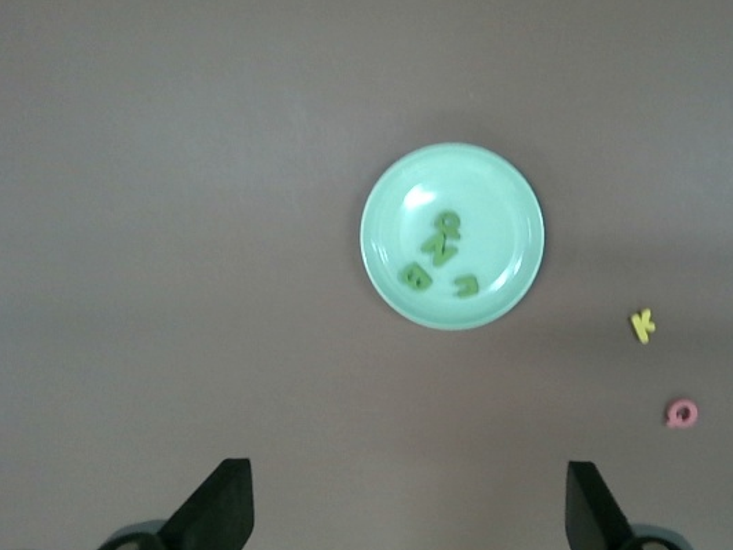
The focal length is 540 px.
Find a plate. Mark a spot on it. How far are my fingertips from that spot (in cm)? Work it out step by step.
Where the fingertips would meet: at (409, 491), depth ≈ 16.4 cm
Plate: at (507, 201), depth ≈ 59.0 cm
Ahead = object depth − fingertip depth = 59.0 − 16.4 = 42.6 cm
Right of the fingertips ≈ 8.2 cm
Down from the fingertips ≈ -15.9 cm
Straight-line distance = √(ahead² + right² + down²) = √(42.6² + 8.2² + (-15.9)²) = 46.2 cm
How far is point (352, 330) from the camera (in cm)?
62.9
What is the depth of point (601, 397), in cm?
63.5
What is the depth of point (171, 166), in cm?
60.1
